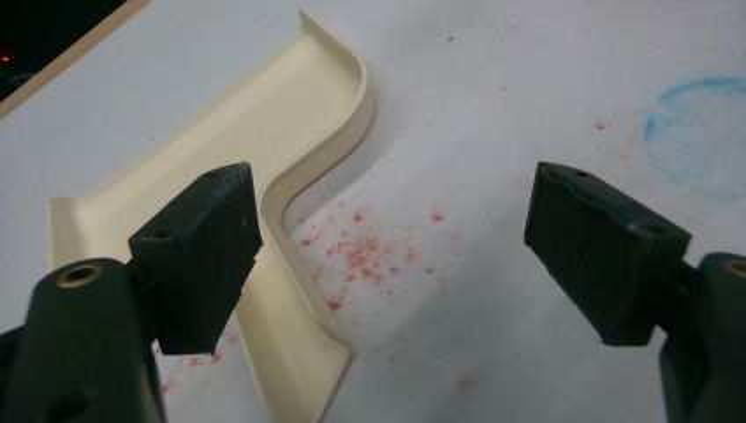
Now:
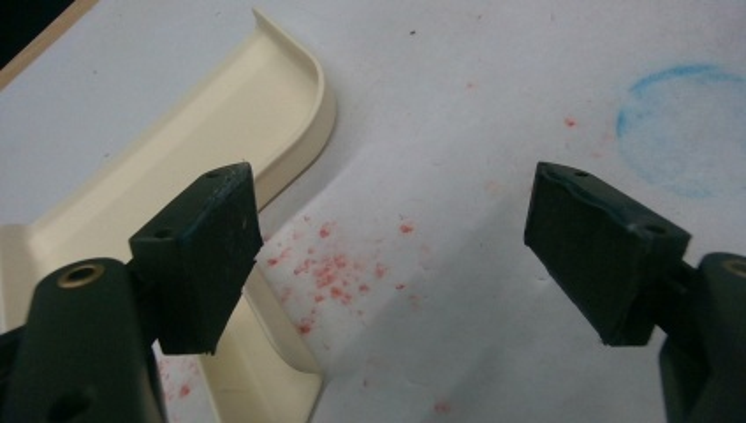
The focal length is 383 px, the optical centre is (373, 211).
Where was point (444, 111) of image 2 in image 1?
[478, 112]
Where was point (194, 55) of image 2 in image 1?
[239, 52]
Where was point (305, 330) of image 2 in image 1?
[335, 306]
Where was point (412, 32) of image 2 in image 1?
[450, 39]
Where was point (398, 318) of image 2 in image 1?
[427, 299]
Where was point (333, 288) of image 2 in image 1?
[364, 269]
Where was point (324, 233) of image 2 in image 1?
[358, 218]
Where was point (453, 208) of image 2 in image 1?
[483, 200]
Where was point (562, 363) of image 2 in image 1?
[585, 348]
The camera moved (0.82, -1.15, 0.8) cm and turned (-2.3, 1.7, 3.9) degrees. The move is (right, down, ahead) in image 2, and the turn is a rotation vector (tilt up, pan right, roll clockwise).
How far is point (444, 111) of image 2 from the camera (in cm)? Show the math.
In image 1: (478, 112)
Lens distortion: small
Without the rotation = (478, 112) rotated by (2.3, -1.7, -3.9) degrees = (460, 90)
Parallax in y = 90 - 111 = -21 px
Pixels from centre = 90 - 211 = -121 px
Depth = (focal length × move down - pixels from centre × move ahead) / parallax = (383 × (-1.15) - (-121) × 0.8) / (-21) = (-440.45 - (-96.8)) / (-21) = -343.65 / (-21) = 16.4 cm
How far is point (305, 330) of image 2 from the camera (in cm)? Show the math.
In image 1: (335, 306)
Lens distortion: small
Without the rotation = (335, 306) rotated by (2.3, -1.7, -3.9) degrees = (330, 293)
Parallax in y = 293 - 330 = -37 px
Pixels from centre = 293 - 211 = 82 px
Depth = (focal length × move down - pixels from centre × move ahead) / parallax = (383 × (-1.15) - 82 × 0.8) / (-37) = (-440.45 - 65.6) / (-37) = -506.05 / (-37) = 13.7 cm
